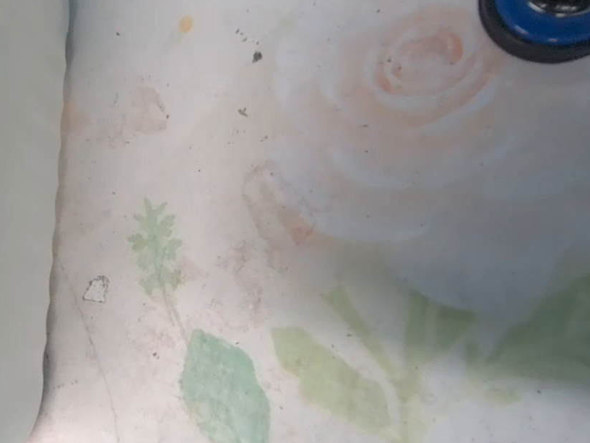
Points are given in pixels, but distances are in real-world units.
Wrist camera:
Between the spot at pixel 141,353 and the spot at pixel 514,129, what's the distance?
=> about 14.6cm
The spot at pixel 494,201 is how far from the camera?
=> about 18.1cm
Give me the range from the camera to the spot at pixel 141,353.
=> about 18.4cm
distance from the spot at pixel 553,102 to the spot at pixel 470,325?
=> about 6.9cm
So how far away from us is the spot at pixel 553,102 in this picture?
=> about 18.2cm
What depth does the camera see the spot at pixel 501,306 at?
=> about 17.8cm
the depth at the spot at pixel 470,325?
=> about 17.8cm
